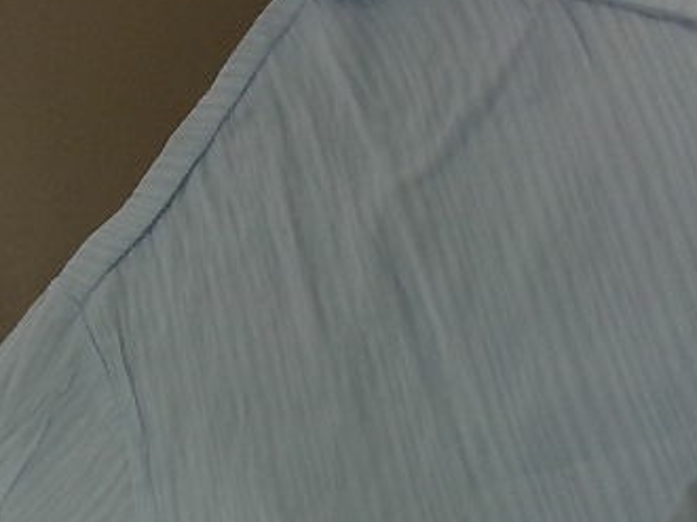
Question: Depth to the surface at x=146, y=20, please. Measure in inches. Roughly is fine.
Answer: 14 in or so.

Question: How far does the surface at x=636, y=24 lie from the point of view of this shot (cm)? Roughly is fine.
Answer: Its depth is about 29 cm.

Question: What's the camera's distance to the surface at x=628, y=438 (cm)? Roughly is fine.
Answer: The surface at x=628, y=438 sits about 27 cm away.

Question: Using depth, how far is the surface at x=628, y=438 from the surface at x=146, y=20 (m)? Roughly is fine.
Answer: Estimated: 0.22 m.

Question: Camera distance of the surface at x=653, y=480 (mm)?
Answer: Its depth is about 267 mm.

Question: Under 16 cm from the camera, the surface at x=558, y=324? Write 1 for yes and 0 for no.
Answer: 0

